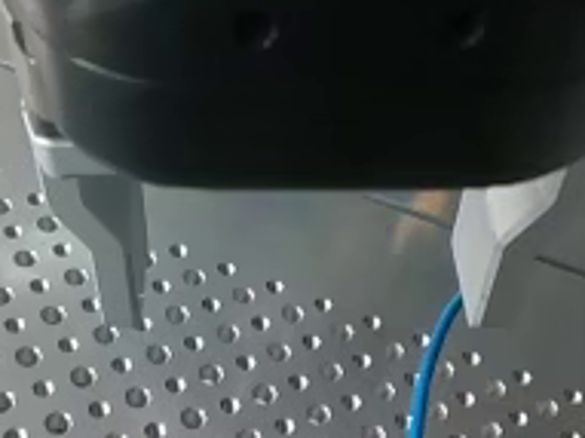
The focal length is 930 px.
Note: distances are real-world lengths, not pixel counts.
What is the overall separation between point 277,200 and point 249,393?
0.099m

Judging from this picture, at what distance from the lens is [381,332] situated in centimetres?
35.5

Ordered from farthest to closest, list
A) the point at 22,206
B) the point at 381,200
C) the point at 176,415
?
the point at 381,200 > the point at 22,206 > the point at 176,415

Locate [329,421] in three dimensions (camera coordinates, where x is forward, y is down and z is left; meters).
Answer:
(0.321, 0.070, -0.013)

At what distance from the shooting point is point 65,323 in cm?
32.2

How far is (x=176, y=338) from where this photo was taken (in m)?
0.329

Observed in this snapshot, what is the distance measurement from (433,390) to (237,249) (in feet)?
0.304

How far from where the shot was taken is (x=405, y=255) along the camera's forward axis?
0.388 metres

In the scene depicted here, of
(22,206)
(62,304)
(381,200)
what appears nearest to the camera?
(62,304)

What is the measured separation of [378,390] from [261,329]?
0.048 meters

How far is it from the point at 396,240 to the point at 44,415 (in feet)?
0.547

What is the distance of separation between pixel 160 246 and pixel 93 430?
0.087 metres

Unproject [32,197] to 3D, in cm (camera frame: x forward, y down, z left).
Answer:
(36.2, -0.9, 10.3)

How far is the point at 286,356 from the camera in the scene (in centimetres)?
34.0

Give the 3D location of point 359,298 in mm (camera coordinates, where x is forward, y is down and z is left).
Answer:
(365, 31, -26)

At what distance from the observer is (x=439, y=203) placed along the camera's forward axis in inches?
16.38

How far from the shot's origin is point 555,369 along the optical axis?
0.364 metres

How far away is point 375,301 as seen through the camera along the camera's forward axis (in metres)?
0.366

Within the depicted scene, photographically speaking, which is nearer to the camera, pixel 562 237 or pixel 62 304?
pixel 62 304

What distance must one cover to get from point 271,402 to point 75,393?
6.7cm

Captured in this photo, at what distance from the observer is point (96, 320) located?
326 millimetres

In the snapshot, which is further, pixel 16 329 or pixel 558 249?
pixel 558 249

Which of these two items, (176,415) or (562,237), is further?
(562,237)
